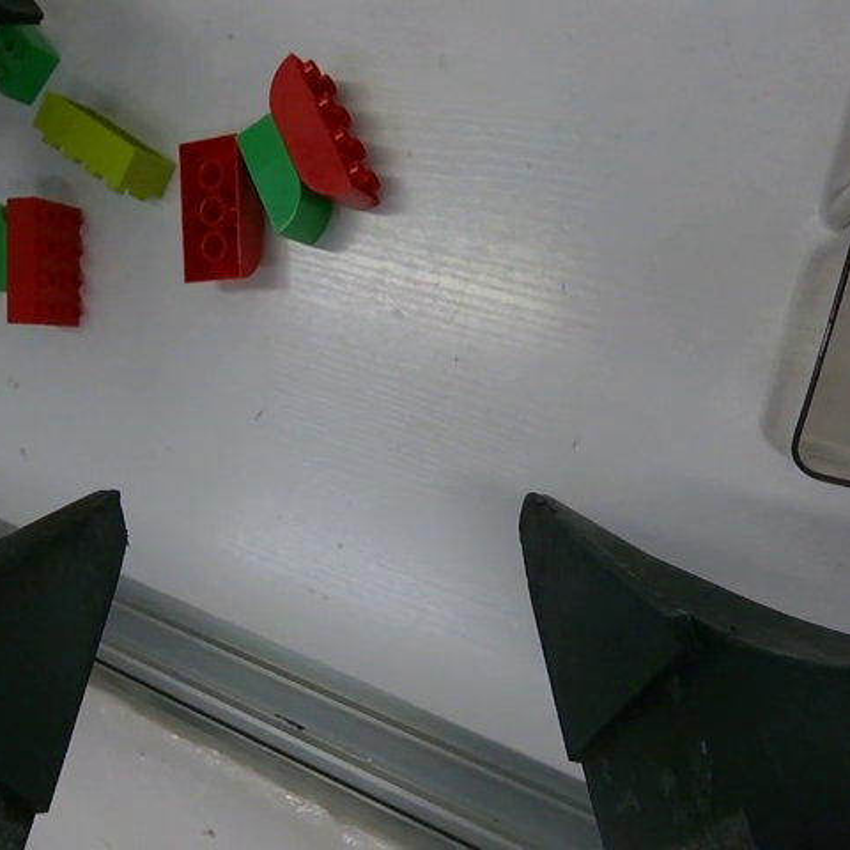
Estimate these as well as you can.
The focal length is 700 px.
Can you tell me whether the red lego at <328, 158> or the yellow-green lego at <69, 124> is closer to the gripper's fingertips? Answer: The red lego.
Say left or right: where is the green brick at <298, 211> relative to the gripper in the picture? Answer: Left.
